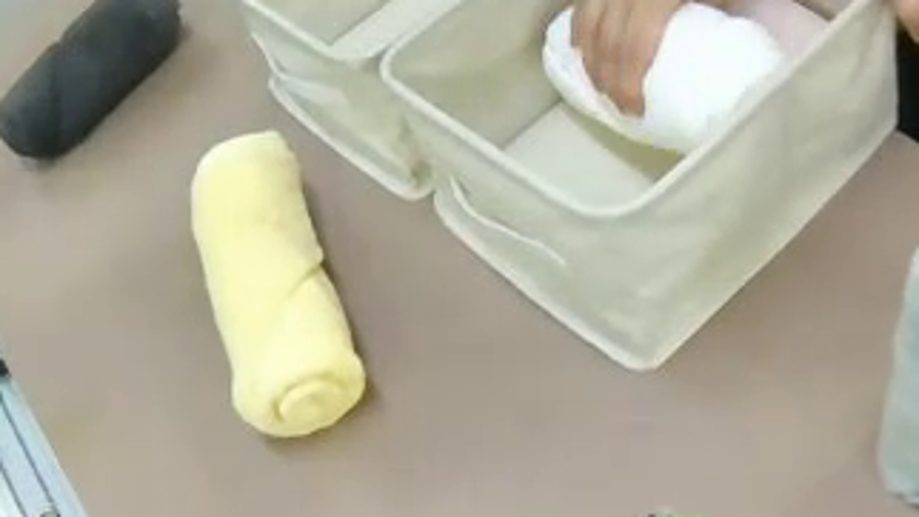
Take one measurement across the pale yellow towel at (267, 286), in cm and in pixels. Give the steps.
Actual size ≈ 7.7 cm
Edges: (213, 304), (322, 270)
Size in the image = sqrt((322 - 213)^2 + (304 - 270)^2) = 114 px
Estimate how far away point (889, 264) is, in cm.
59.3
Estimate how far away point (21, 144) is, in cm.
92.5
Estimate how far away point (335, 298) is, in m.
0.691
